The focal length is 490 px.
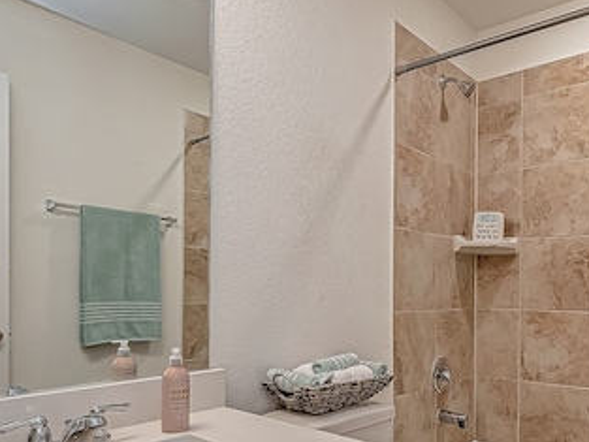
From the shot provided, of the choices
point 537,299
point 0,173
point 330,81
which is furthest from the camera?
point 537,299

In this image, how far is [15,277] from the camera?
1102 mm

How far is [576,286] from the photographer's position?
1975 millimetres

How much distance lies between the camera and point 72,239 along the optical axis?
1182 millimetres

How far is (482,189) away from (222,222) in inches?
60.0

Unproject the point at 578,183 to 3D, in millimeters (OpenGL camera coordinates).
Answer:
(1282, 175, -2025)

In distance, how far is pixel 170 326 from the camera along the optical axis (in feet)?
4.23

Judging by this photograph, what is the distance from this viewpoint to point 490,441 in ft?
7.10

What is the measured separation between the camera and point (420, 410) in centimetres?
194

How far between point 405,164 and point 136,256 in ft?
3.79

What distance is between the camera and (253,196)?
1469 mm

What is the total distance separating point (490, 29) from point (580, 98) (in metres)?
0.65

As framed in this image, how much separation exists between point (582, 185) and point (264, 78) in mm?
1461

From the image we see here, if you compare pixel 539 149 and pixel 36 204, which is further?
pixel 539 149

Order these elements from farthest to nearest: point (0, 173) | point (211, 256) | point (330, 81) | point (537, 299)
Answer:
point (537, 299), point (330, 81), point (211, 256), point (0, 173)

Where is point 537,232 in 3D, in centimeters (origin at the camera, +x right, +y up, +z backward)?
(115, -5, -214)

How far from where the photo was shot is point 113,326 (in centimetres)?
121

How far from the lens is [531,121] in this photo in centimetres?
223

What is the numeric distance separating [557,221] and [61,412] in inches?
79.0

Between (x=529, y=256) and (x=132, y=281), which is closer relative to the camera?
(x=132, y=281)

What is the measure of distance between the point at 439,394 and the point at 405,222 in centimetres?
80

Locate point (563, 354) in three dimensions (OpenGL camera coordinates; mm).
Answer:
(1231, -606, -1976)

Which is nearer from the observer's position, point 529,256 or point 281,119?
point 281,119
